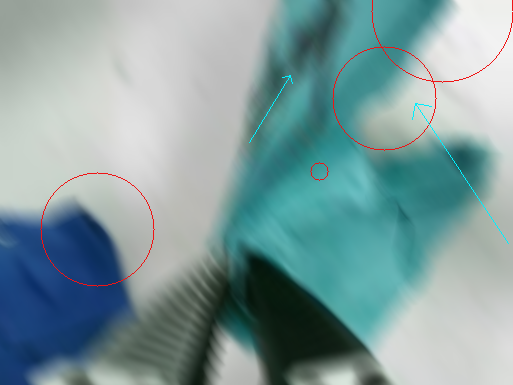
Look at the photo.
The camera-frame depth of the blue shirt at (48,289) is 0.299 m.
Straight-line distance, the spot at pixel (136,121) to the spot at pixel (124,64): 0.050 m.
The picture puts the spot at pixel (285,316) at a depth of 0.098 m.
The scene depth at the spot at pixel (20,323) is 0.293 m.
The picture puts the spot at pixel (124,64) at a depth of 0.313 m.
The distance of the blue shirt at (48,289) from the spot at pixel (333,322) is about 0.286 m.
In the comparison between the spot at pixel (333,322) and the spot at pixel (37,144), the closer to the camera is the spot at pixel (333,322).
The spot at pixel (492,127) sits 0.234 m from the camera.
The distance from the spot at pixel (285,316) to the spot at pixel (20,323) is 0.288 m.
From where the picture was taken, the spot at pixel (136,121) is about 0.311 m away.
